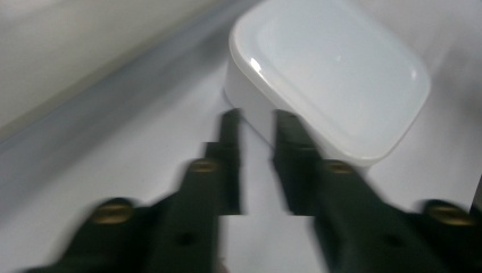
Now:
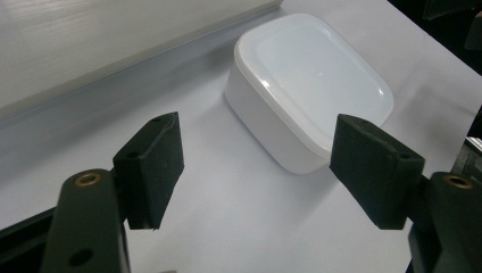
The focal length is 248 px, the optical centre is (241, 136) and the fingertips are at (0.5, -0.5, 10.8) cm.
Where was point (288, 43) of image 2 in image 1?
[294, 24]
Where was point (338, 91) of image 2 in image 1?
[362, 78]
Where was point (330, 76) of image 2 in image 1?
[350, 60]
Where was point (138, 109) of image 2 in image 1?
[135, 118]
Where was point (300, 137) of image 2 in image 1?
[318, 142]
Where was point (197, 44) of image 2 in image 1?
[186, 34]
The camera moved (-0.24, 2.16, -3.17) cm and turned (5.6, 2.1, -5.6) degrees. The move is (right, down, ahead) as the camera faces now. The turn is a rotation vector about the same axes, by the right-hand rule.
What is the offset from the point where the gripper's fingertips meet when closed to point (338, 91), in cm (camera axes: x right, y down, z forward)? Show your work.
In image 1: (362, 78)
Lens distortion: small
Corrected for the turn = (362, 78) rotated by (-5.6, -2.1, 5.6) degrees = (353, 115)
Parallax in y = 115 - 91 = 24 px
Pixels from centre = 115 - 136 = -21 px
Depth = (focal length * move down - pixels from centre * move ahead) / parallax = (248 * 2.16 - (-21) * (-3.17)) / 24 = (535.68 - 66.57) / 24 = 469.11 / 24 = 19.5 cm
Right of the camera = (x - centre x) * depth / focal length = (338 - 241) * 19.5 / 248 = 7.6 cm
Down from the camera = (y - centre y) * depth / focal length = (91 - 136) * 19.5 / 248 = -3.5 cm
Offset = (right, down, depth) - fingertips = (7.6, -3.5, 19.5) - (0.5, -0.5, 10.8) = (7.1, -3.0, 8.7) cm
Between the fingers? no
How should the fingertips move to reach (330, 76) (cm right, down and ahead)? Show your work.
In image 1: (350, 60)
Lens distortion: small
Corrected for the turn = (350, 60) rotated by (-5.6, -2.1, 5.6) degrees = (342, 97)
Parallax in y = 97 - 76 = 21 px
Pixels from centre = 97 - 136 = -39 px
Depth = (focal length * move down - pixels from centre * move ahead) / parallax = (248 * 2.16 - (-39) * (-3.17)) / 21 = (535.68 - 123.63) / 21 = 412.05 / 21 = 19.6 cm
Right of the camera = (x - centre x) * depth / focal length = (330 - 241) * 19.6 / 248 = 7.0 cm
Down from the camera = (y - centre y) * depth / focal length = (76 - 136) * 19.6 / 248 = -4.7 cm
Offset = (right, down, depth) - fingertips = (7.0, -4.7, 19.6) - (0.5, -0.5, 10.8) = (6.5, -4.2, 8.8) cm
Between the fingers? no
